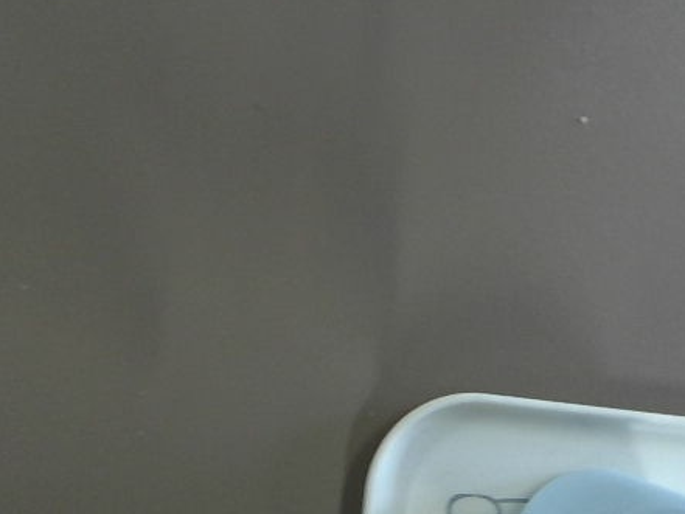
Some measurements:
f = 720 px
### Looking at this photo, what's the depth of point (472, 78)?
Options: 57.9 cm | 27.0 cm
27.0 cm

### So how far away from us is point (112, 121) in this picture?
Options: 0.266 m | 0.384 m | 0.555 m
0.266 m

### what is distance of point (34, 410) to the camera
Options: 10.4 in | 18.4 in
10.4 in

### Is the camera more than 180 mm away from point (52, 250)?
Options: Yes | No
Yes

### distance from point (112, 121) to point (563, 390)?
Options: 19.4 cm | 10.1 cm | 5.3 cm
19.4 cm

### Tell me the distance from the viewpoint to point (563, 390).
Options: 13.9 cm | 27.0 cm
27.0 cm

